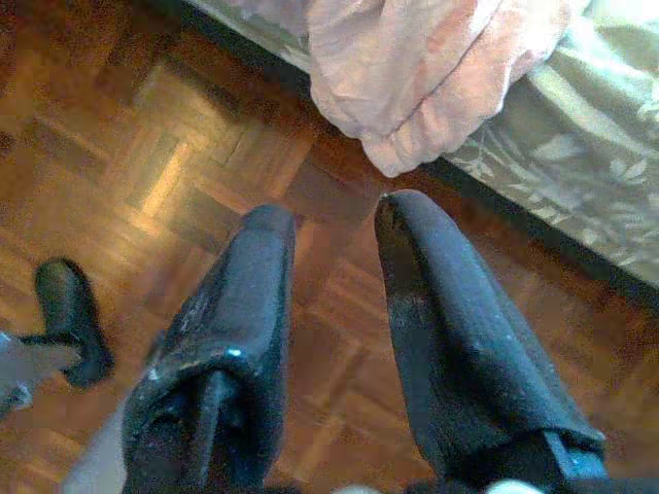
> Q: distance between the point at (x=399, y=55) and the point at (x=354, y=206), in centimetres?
Roughly 36.6 cm.
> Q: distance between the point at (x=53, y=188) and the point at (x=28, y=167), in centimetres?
Roughly 4.6 cm.
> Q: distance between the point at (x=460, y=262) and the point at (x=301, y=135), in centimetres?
Roughly 60.6 cm.
